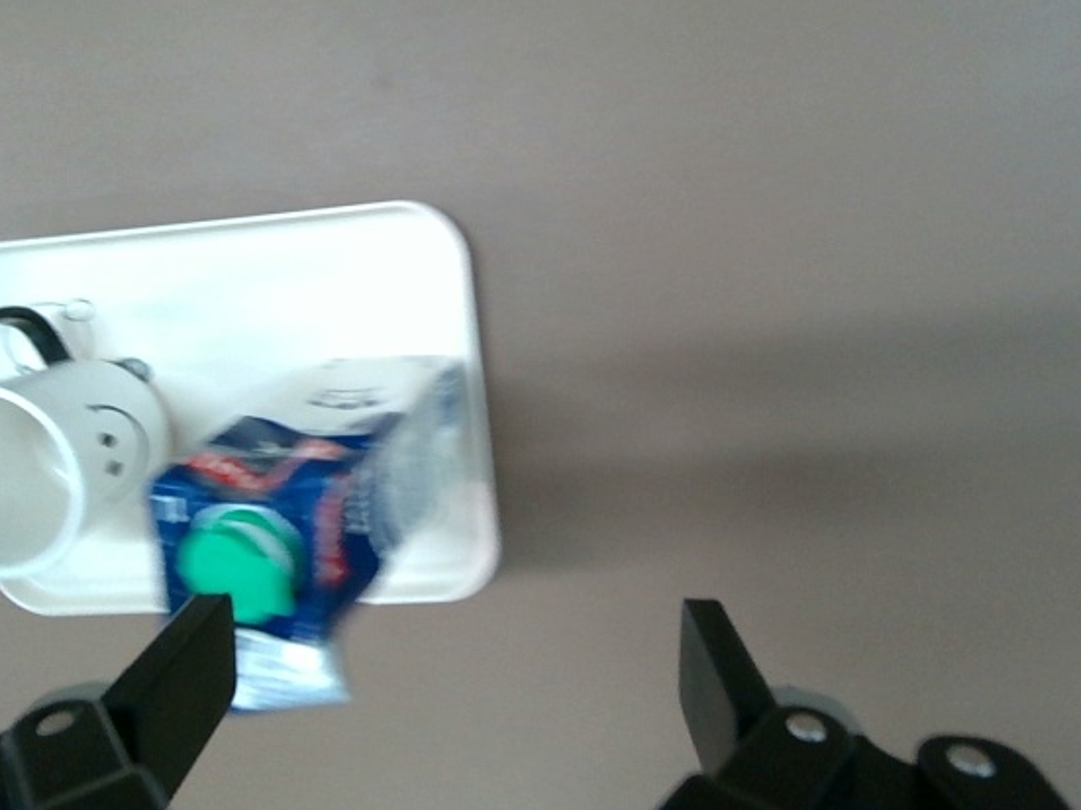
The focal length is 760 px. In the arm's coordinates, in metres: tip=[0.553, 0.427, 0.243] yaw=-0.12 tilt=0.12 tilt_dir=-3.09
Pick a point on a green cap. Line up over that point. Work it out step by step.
Green cap: at (242, 554)
Spot straight below the gripper: (545, 392)
Error right in the picture ≈ -0.075 m
Error up in the picture ≈ -0.009 m
Picture right, in the arm's axes = (cos(yaw), sin(yaw)) = (cos(-0.12), sin(-0.12)) = (0.993, -0.120)
Picture up, in the arm's axes = (-sin(yaw), cos(yaw)) = (0.120, 0.993)
Move = error right · picture right + error up · picture up = -0.075 · (0.993, -0.120) + (-0.009) · (0.120, 0.993) = (-0.076, 0.000) m
New position = tip + move = (0.553, 0.427) + (-0.076, 0.000) = (0.477, 0.427) m
Distance to move = √((-0.076)² + 0.000²) = 0.076 m
Lined up before moving (within 0.02 m)? 0.076 ≥ 0.02, so no
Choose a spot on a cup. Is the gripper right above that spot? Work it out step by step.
Cup: at (10, 467)
Spot straight below the gripper: (545, 392)
Error right in the picture ≈ -0.263 m
Error up in the picture ≈ -0.030 m
Picture right, in the arm's axes = (cos(yaw), sin(yaw)) = (cos(-0.12), sin(-0.12)) = (0.993, -0.120)
Picture up, in the arm's axes = (-sin(yaw), cos(yaw)) = (0.120, 0.993)
Move = error right · picture right + error up · picture up = -0.263 · (0.993, -0.120) + (-0.030) · (0.120, 0.993) = (-0.265, 0.002) m
New position = tip + move = (0.553, 0.427) + (-0.265, 0.002) = (0.288, 0.429) m
Distance to move = √((-0.265)² + 0.002²) = 0.265 m
Lined up (within 0.02 m)? 0.265 ≥ 0.02, so no
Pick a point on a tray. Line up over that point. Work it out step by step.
Tray: at (238, 301)
Spot straight below the gripper: (545, 392)
Error right in the picture ≈ -0.163 m
Error up in the picture ≈ 0.050 m
Picture right, in the arm's axes = (cos(yaw), sin(yaw)) = (cos(-0.12), sin(-0.12)) = (0.993, -0.120)
Picture up, in the arm's axes = (-sin(yaw), cos(yaw)) = (0.120, 0.993)
Move = error right · picture right + error up · picture up = -0.163 · (0.993, -0.120) + 0.050 · (0.120, 0.993) = (-0.156, 0.069) m
New position = tip + move = (0.553, 0.427) + (-0.156, 0.069) = (0.397, 0.496) m
Distance to move = √((-0.156)² + 0.069²) = 0.171 m
Lined up before moving (within 0.02 m)? 0.171 ≥ 0.02, so no
